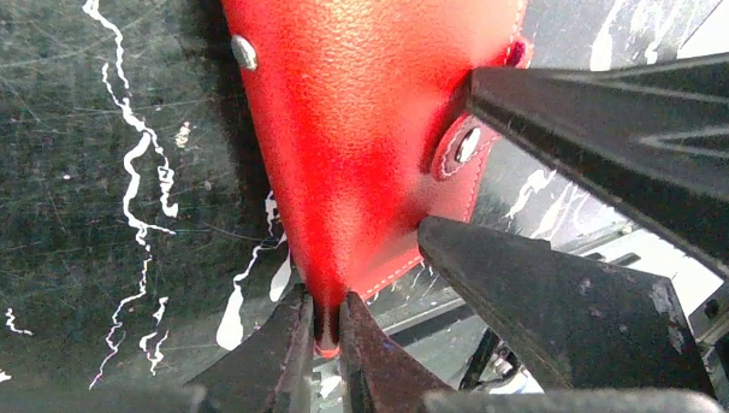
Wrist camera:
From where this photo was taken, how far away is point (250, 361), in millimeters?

Approximately 89 mm.

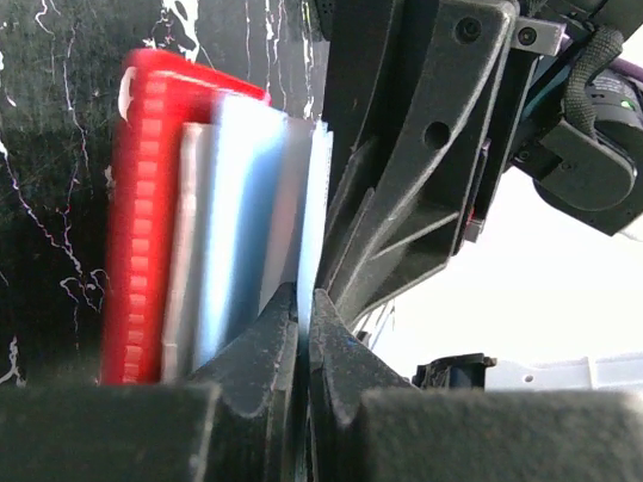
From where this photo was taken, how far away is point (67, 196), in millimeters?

Approximately 154 mm.

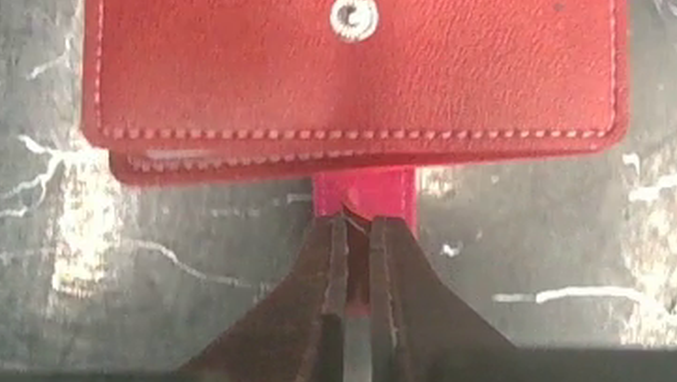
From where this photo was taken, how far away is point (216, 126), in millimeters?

Approximately 156 mm.

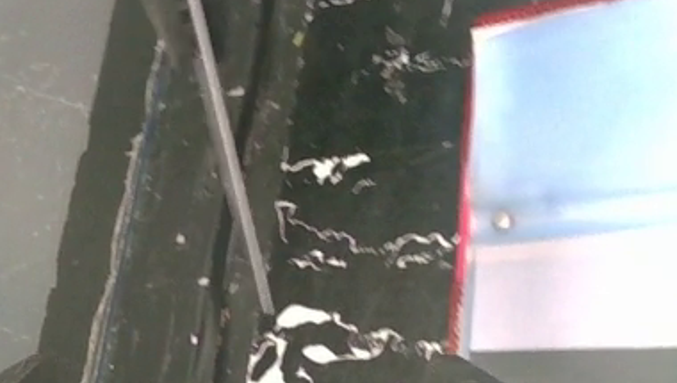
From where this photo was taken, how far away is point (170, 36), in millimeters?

Approximately 163 mm.

